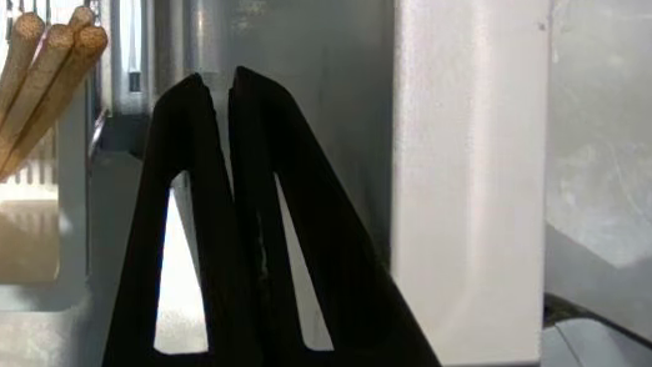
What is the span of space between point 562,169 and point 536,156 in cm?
84.2

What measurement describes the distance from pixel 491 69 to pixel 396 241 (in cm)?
2.5

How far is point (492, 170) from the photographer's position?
110mm

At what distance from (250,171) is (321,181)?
11 mm

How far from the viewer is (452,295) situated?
0.361 ft

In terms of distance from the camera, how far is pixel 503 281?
0.365ft

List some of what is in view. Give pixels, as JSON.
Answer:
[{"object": "chopsticks", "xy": [41, 88]}]

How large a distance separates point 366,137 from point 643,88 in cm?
85.9

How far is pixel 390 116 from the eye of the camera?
0.108 metres

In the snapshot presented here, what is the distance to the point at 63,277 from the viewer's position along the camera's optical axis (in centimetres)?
29.2

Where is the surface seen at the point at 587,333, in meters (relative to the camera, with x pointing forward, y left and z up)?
(0.704, -0.200, -0.119)

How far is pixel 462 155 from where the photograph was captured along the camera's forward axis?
4.29 inches

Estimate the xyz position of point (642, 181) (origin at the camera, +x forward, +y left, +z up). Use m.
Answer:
(0.949, -0.327, 0.004)

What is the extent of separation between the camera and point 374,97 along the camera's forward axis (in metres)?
0.113

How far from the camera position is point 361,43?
11.8 centimetres
